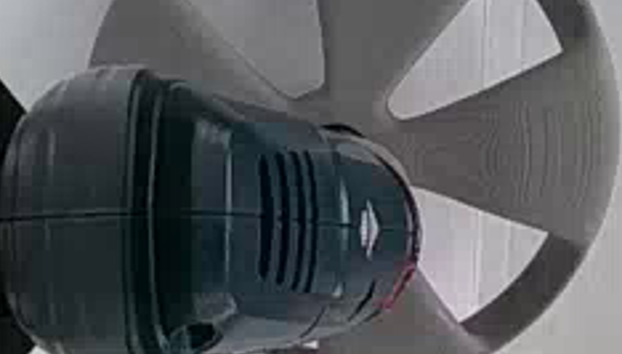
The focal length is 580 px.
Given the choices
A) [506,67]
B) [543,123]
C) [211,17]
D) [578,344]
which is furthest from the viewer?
[578,344]

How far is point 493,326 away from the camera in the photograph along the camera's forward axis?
333mm

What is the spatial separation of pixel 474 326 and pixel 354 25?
18.9 centimetres

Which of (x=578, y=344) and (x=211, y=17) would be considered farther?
(x=578, y=344)

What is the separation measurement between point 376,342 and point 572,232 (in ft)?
0.400

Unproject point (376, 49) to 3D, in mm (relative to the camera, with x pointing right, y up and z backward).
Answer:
(32, 63, -294)

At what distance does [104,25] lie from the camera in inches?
12.36

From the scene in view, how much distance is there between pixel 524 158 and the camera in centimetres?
29.3

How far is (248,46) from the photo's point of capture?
38.0 centimetres

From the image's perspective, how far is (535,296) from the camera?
1.059ft

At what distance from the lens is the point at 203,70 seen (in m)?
0.305

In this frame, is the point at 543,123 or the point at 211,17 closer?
the point at 543,123

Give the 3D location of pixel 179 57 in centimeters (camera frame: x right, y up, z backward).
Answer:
(-6.9, 6.2, -30.4)

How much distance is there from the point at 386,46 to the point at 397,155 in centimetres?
5.9

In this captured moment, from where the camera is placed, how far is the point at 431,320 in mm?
319

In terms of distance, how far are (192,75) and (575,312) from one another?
38.81 inches

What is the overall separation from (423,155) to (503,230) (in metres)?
0.757

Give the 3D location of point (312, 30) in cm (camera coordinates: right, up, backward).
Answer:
(0.0, 9.3, -37.8)

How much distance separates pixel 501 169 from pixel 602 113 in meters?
0.053

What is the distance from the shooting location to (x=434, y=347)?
0.322m

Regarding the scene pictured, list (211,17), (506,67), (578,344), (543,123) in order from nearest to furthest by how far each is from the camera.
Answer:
(543,123)
(211,17)
(506,67)
(578,344)

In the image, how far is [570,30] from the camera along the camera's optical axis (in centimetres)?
29.0
